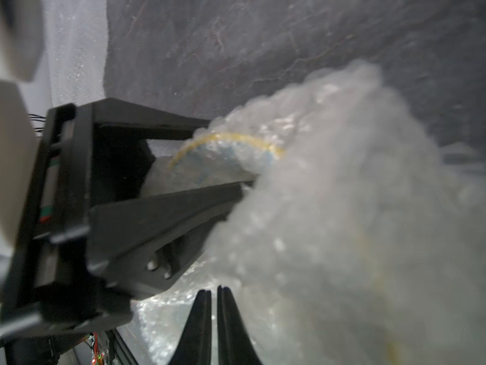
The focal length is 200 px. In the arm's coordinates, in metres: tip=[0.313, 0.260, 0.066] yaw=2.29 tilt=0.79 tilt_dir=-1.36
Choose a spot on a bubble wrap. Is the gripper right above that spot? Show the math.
Bubble wrap: pixel (76, 22)
Spot straight below the gripper: (271, 255)
Gap right in the image ≈ -0.322 m
Gap up in the image ≈ 0.253 m
Image right, in the arm's axes = (cos(yaw), sin(yaw)) = (cos(2.29), sin(2.29)) = (-0.659, 0.752)
Image up, in the arm's axes = (-sin(yaw), cos(yaw)) = (-0.752, -0.659)
Move = gap right * image right + gap up * image up = -0.322 * (-0.659, 0.752) + 0.253 * (-0.752, -0.659) = (0.022, -0.409) m
Target = tip + move = (0.313, 0.260) + (0.022, -0.409) = (0.335, -0.149) m
Length of the move = sqrt(0.022^2 + (-0.409)^2) = 0.410 m
Lined up (within 0.02 m)? 0.410 >= 0.02, so no
